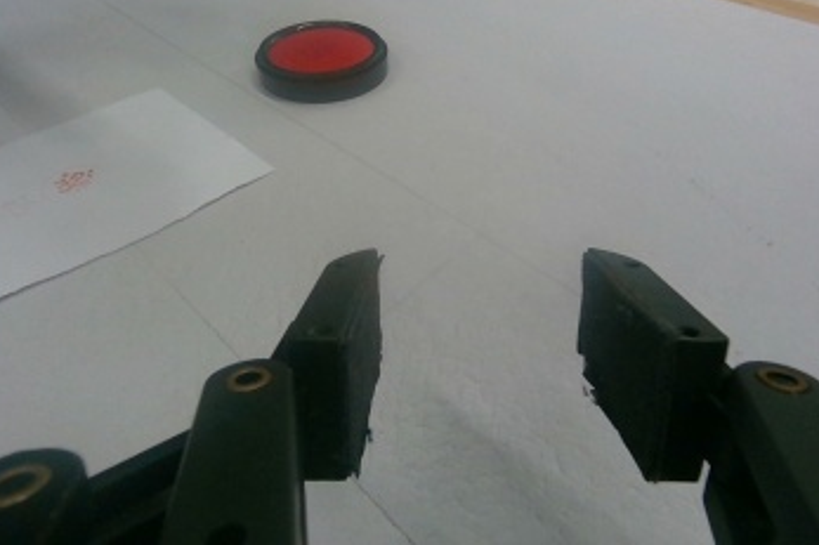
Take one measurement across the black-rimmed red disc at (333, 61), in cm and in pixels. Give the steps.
Real size ~ 6.6 cm
Endpoints: (256, 61), (385, 61)
Size in pixels = 385 - 256 = 129 px
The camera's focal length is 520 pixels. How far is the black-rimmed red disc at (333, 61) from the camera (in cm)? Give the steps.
Depth = focal length * real size / size in pixels = 520 * 6.6 / 129 = 26.6 cm
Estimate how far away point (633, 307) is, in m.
0.078
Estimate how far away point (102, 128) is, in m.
0.238
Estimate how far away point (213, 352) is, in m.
0.156
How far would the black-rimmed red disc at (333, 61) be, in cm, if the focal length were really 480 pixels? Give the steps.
Depth = focal length * real size / size in pixels = 480 * 6.6 / 129 = 24.6 cm
